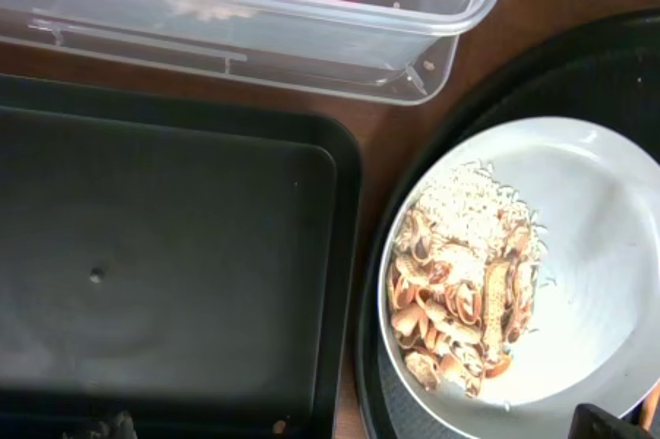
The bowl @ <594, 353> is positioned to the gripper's right.
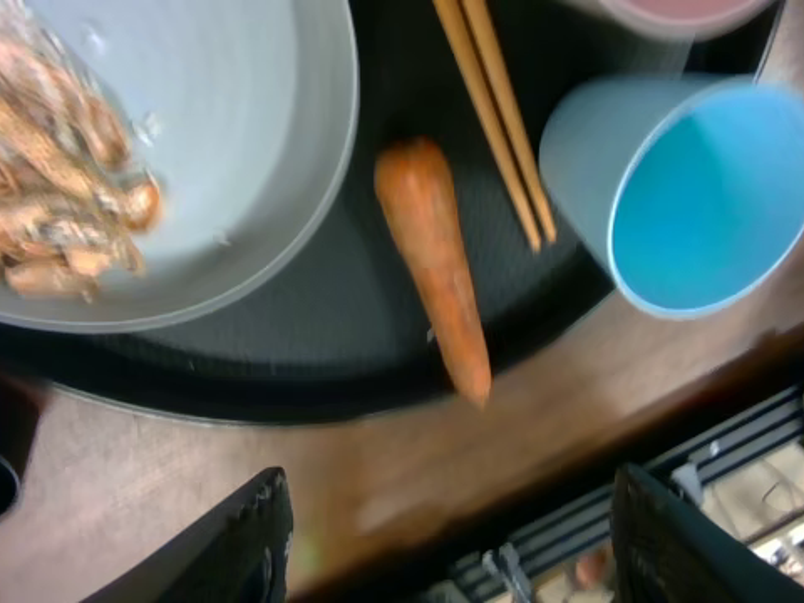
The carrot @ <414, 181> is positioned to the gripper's left.
